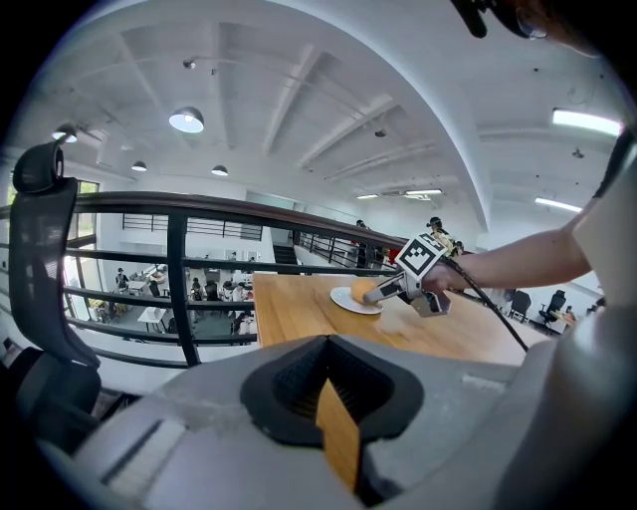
Q1. So how far away from us is the point at <437, 169> in this picture? Tell me briefly.
A1. Maybe 313.8 cm.

Q2. So how far away from us is the point at <317, 227> in this picture? Tell me briefly.
A2. Maybe 61.7 cm.

Q3. So how far away from us is the point at <200, 187> in this picture? Tell me briefly.
A3. Maybe 416.8 cm.

Q4. So how far away from us is the point at <405, 222> in this picture? Tell me briefly.
A4. Maybe 493.5 cm.

Q5. So how far away from us is the point at <308, 271> in this picture? Tell me briefly.
A5. Maybe 66.8 cm.

Q6. So how far away from us is the point at <353, 312> in this picture? Tell me briefly.
A6. Maybe 35.0 cm.

Q7. Need depth of the point at <440, 254> from the camera. Tell me briefly.
A7. It's 22.3 cm away.

